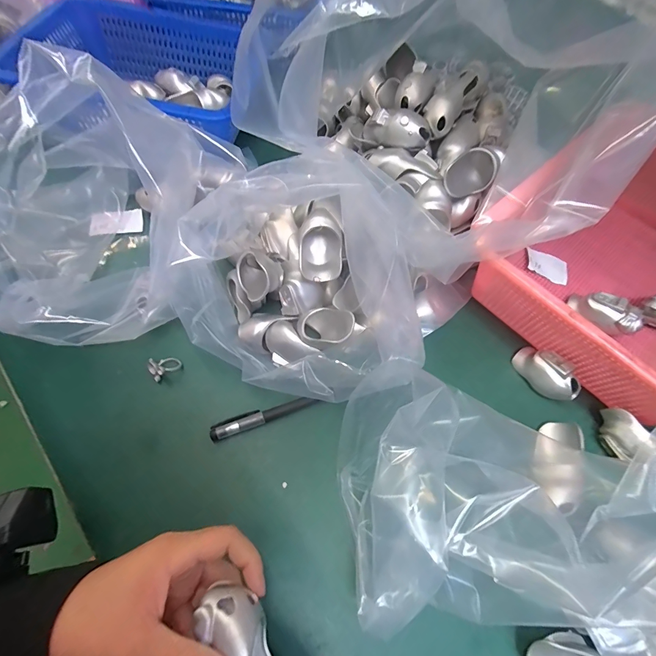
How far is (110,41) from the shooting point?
1.540 ft

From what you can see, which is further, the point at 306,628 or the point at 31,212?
the point at 31,212

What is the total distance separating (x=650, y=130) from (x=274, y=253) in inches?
11.54

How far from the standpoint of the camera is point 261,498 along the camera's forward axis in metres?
0.28

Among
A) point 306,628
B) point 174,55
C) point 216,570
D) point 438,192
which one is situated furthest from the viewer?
point 174,55

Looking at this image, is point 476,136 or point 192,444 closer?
point 192,444

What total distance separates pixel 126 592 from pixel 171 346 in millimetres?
192

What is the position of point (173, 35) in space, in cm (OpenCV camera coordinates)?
(-19.8, -37.5, 45.4)

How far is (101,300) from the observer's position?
0.29 m

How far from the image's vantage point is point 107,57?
0.49 m

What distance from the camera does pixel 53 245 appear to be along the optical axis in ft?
1.15

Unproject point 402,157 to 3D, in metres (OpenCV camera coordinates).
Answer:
(0.076, -0.173, 0.361)

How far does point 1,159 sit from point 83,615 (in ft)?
0.99

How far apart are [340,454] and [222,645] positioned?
13.5 cm

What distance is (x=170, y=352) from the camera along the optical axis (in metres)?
0.32

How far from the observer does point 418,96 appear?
1.296ft

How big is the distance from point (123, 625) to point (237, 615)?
0.05 metres

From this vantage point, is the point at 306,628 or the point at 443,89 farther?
the point at 443,89

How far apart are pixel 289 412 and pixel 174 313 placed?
13.1 cm

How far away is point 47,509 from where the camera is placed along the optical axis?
20.6 cm

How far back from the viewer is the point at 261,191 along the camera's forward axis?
28.1 cm

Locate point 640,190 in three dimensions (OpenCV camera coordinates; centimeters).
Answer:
(40.7, -17.9, 46.1)

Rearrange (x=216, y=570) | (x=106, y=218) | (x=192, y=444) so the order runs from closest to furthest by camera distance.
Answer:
(x=216, y=570)
(x=192, y=444)
(x=106, y=218)
